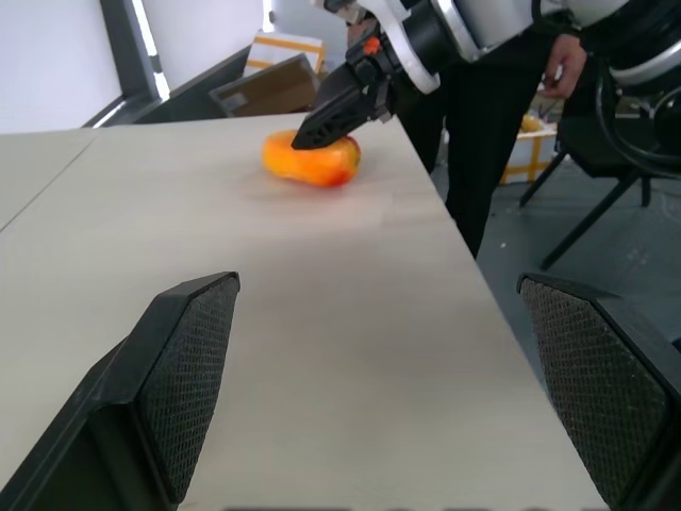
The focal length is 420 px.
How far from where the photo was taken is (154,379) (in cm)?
6.2

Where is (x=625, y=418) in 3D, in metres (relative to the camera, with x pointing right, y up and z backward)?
(0.045, -0.026, -0.066)

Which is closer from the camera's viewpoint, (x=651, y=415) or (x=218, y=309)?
(x=651, y=415)

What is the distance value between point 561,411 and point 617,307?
0.083 ft

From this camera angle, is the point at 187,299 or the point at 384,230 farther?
the point at 384,230

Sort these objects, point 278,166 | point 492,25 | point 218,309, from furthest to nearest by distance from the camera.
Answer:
point 278,166
point 492,25
point 218,309

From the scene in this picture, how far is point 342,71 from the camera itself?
32.2 centimetres

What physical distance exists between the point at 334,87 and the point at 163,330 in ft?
0.933

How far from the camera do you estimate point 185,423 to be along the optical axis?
0.235ft

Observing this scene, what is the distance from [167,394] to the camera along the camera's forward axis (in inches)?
2.59

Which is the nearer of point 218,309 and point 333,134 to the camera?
point 218,309

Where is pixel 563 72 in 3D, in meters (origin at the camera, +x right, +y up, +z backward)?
(0.372, 0.308, -0.692)

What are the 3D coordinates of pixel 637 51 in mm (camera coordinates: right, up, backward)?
(188, 130, -262)

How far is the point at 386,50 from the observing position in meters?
0.298

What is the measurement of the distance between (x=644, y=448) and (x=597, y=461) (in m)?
0.013

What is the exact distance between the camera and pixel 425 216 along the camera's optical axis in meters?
0.357

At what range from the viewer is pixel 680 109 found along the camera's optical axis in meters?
0.271

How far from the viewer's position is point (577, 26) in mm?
268

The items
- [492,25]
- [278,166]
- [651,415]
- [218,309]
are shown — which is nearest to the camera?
[651,415]

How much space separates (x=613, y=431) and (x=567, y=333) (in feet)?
0.064

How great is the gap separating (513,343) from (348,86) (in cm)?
20.7

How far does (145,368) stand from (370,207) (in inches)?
12.58

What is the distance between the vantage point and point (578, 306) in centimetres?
7.9
